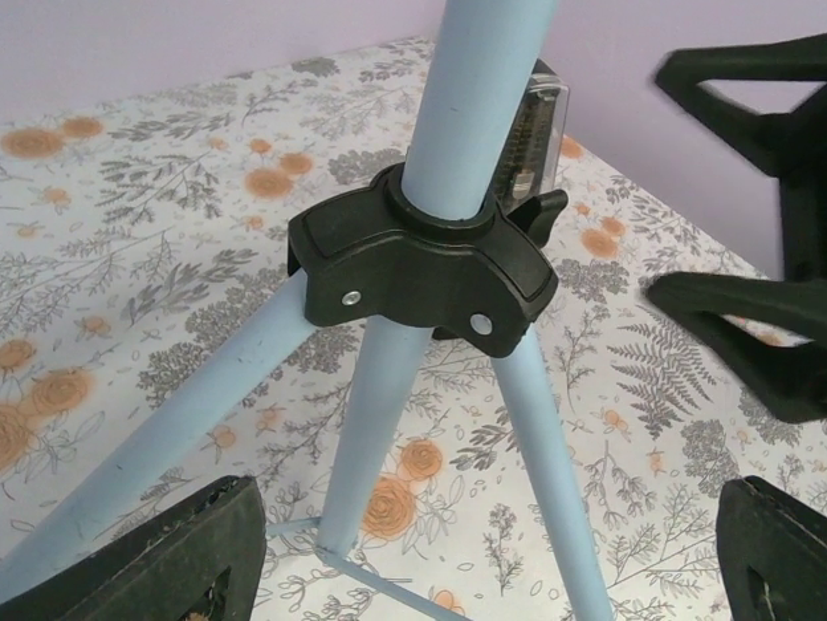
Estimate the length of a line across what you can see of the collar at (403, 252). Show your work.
True size ≈ 6.2 cm
Edge pixels: (288, 232), (558, 280)
Size in the image = √((558 − 288)² + (280 − 232)²) = 274 px
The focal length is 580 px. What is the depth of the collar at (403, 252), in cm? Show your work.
Distance from the camera = focal length × true size ÷ size in the image = 580 × 6.2 ÷ 274 = 13.1 cm
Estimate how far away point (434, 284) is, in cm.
13.0
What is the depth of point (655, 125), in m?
0.715
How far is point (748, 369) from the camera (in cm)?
17.7
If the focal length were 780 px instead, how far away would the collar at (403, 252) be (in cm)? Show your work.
Distance from the camera = focal length × true size ÷ size in the image = 780 × 6.2 ÷ 274 = 17.6 cm
